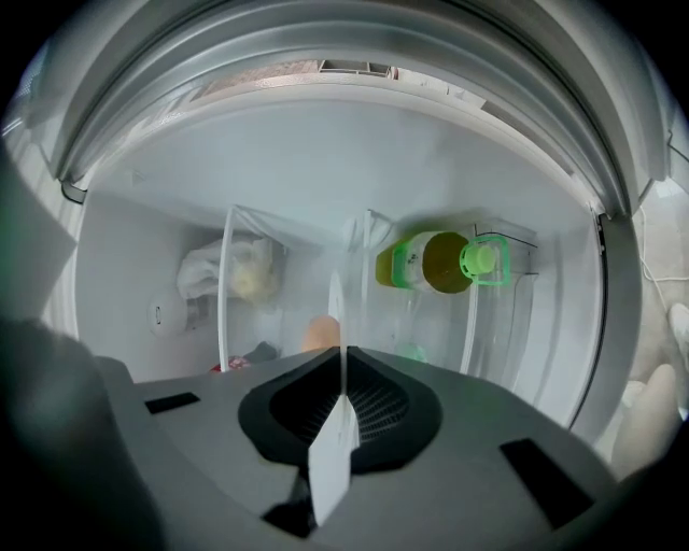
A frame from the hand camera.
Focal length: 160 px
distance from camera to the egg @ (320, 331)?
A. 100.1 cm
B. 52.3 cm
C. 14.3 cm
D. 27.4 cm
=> C. 14.3 cm
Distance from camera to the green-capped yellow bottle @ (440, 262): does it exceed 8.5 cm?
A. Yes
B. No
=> A. Yes
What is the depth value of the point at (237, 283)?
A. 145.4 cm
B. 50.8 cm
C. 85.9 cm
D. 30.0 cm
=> D. 30.0 cm
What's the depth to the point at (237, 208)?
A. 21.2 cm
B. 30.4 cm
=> A. 21.2 cm
